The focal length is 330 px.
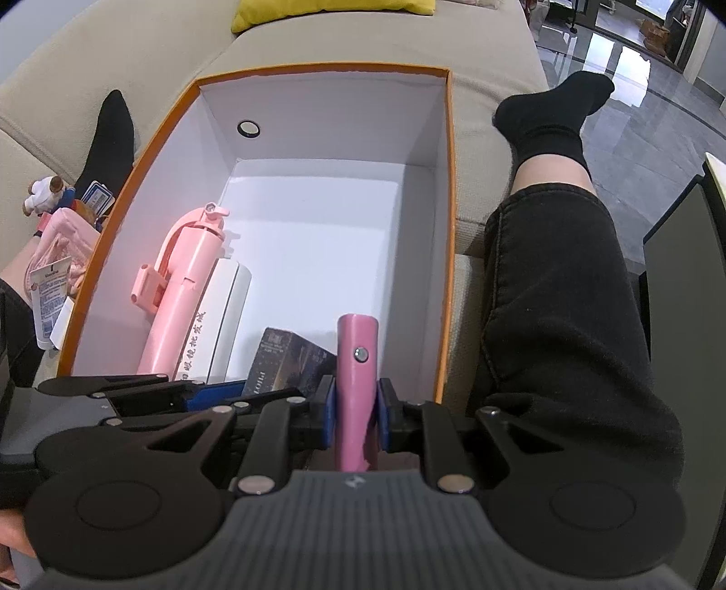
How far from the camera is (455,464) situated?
64 mm

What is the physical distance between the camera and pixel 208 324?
0.840ft

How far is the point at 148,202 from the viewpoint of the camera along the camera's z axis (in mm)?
224

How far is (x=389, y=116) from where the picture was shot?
26.6 cm

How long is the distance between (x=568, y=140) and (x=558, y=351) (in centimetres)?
27.9

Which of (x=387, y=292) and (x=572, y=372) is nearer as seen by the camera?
(x=572, y=372)

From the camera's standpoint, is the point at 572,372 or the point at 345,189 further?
the point at 345,189

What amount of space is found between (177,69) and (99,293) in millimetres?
557

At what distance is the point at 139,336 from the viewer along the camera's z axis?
0.236m

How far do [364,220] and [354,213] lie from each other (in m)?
0.012

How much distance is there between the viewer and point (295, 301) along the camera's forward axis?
27.8 cm

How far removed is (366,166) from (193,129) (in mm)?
169

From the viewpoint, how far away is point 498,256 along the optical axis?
23.8 cm

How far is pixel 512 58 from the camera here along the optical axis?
40.1 cm

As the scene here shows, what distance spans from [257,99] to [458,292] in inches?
9.87

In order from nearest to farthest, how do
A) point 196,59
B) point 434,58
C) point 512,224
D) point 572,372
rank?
point 572,372
point 512,224
point 434,58
point 196,59

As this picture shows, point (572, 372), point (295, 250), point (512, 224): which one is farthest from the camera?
point (295, 250)

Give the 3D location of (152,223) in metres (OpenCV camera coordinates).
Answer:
(-0.158, -0.070, 0.234)

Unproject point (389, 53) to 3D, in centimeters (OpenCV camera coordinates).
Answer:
(5.3, -37.7, 39.9)

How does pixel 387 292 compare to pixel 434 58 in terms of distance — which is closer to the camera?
pixel 387 292

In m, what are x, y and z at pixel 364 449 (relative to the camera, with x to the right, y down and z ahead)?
(0.004, 0.050, 0.121)

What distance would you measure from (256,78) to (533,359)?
0.969 ft

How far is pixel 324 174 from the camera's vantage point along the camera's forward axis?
1.050 feet
